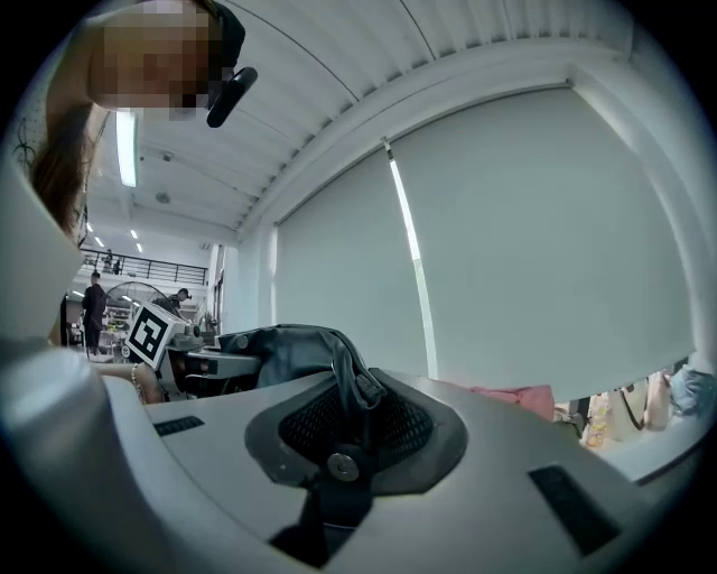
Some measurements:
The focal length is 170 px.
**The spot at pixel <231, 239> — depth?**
Seen from the camera, the spot at pixel <231, 239> lies at a depth of 260.2 centimeters.

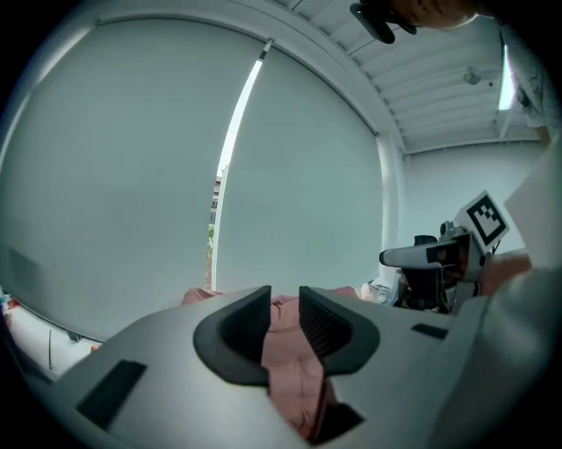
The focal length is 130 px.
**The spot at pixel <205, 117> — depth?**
Seen from the camera, the spot at pixel <205, 117> lies at a depth of 44.4 centimeters.

